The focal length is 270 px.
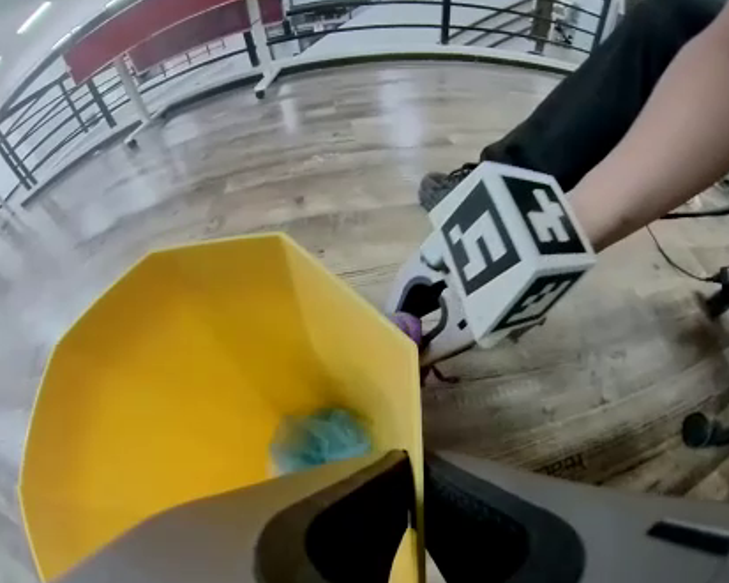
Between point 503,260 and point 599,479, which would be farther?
point 599,479

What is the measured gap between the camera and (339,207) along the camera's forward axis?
0.616 m

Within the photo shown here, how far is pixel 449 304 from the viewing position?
207 mm

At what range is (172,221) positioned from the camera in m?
0.704

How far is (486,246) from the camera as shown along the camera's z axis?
0.440ft

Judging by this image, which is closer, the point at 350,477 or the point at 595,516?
the point at 595,516

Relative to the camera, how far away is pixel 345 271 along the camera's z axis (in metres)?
0.499

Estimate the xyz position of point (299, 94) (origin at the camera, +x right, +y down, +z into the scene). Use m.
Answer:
(-0.367, -1.036, 1.269)

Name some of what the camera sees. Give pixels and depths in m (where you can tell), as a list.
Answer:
- yellow bin [179,389]: 0.174 m
- wooden floor [620,382]: 0.296 m
- purple cloth [408,325]

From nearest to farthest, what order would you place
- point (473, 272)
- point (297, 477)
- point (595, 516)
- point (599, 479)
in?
1. point (595, 516)
2. point (297, 477)
3. point (473, 272)
4. point (599, 479)

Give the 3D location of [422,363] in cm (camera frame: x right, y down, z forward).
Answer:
(5.2, 6.4, 23.0)

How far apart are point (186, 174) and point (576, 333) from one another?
4.071 feet

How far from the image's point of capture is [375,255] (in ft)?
1.683

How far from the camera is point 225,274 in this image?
159 millimetres

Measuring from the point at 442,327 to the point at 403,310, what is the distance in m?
0.051

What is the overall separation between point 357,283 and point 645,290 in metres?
0.604

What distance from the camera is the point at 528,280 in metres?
0.110

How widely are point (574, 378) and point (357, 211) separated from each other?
53.8 cm
